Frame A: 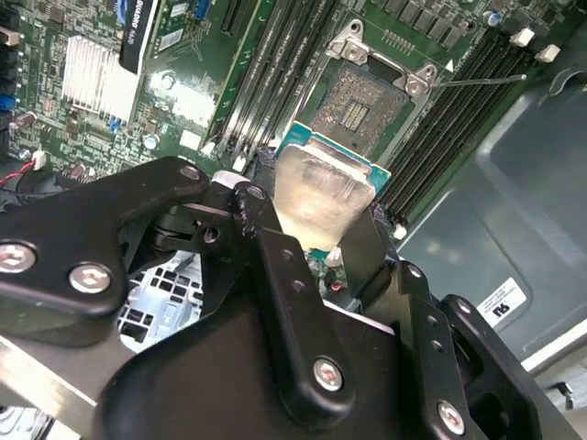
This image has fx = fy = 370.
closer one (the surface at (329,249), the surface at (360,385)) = The surface at (360,385).
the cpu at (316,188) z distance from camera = 5.6in.
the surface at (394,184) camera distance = 10.8in.
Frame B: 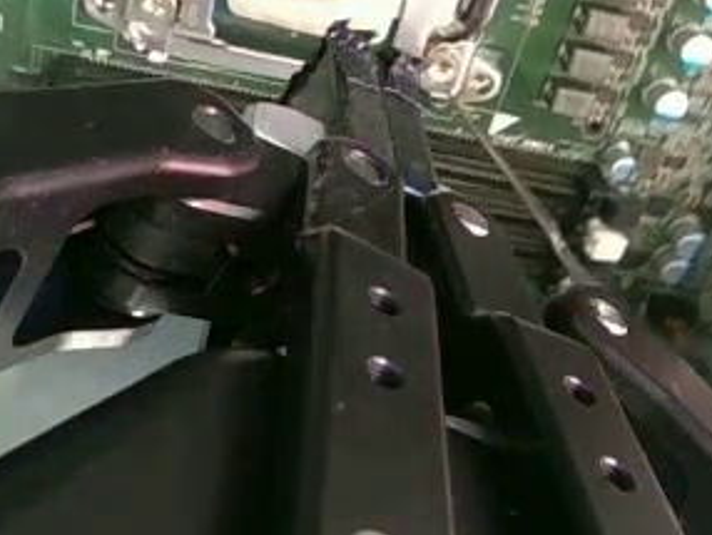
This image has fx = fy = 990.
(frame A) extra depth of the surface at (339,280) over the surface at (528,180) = 4.7in.
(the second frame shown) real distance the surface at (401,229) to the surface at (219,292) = 0.9in.
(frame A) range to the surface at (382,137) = 10.0in.
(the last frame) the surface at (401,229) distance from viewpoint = 4.5in.
